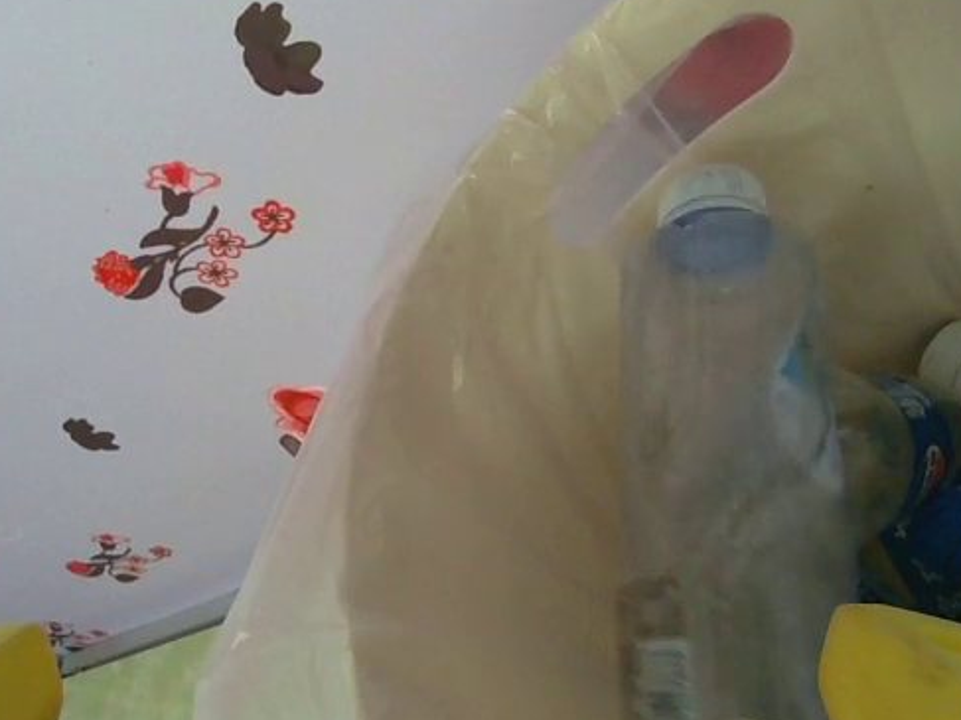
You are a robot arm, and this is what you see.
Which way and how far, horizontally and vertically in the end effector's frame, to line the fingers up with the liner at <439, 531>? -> 0.002 meters to the right / 0.052 meters down
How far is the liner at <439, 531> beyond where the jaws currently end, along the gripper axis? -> approx. 0.091 meters
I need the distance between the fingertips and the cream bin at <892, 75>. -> approx. 0.223 meters
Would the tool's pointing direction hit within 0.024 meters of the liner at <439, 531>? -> no
